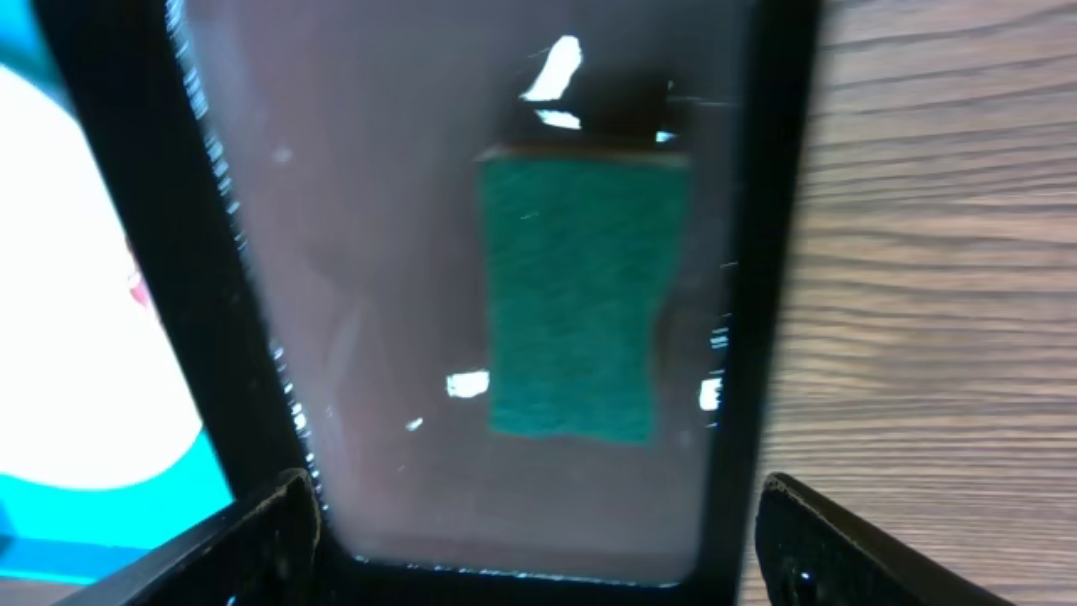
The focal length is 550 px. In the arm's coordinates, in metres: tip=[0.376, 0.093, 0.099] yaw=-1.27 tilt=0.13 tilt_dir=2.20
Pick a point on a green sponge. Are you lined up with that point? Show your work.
Green sponge: at (581, 212)
Where the gripper would land: (572, 266)
Error right in the picture ≈ 0.002 m
Error up in the picture ≈ 0.019 m
Picture right, in the arm's axes = (cos(yaw), sin(yaw)) = (cos(-1.27), sin(-1.27)) = (0.296, -0.955)
Picture up, in the arm's axes = (-sin(yaw), cos(yaw)) = (0.955, 0.296)
Move = error right * picture right + error up * picture up = 0.002 * (0.296, -0.955) + 0.019 * (0.955, 0.296) = (0.019, 0.004) m
New position = tip + move = (0.376, 0.093) + (0.019, 0.004) = (0.395, 0.097) m
Length of the move = sqrt(0.019^2 + 0.004^2) = 0.019 m
Lined up (within 0.02 m)? 0.019 < 0.02, so yes
